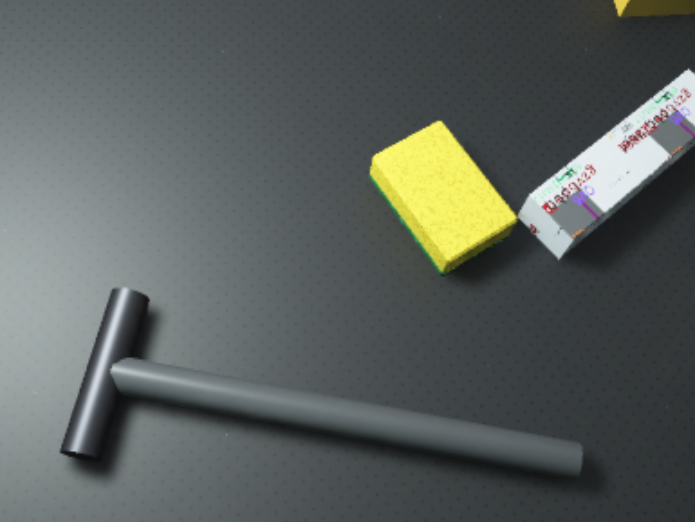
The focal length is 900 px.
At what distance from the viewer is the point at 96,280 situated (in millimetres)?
645

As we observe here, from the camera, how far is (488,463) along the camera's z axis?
1.978 feet

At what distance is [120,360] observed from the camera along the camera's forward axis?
600 mm

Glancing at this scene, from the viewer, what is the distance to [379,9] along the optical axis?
2.487 ft

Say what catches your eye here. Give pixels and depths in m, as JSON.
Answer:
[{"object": "sponge", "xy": [441, 197], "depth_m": 0.656}, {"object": "box", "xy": [621, 163], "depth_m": 0.673}]

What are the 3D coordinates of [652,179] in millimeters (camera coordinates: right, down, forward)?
(244, -65, 709)

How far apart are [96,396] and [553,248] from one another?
1.119ft

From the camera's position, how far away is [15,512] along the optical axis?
1.913 feet

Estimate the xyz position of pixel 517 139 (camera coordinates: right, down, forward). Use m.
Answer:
(0.137, -0.098, 0.718)

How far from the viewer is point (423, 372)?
63.8cm

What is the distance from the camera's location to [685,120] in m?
0.694

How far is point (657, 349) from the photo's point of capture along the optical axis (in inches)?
25.92

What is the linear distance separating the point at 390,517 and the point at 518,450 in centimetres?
9.4
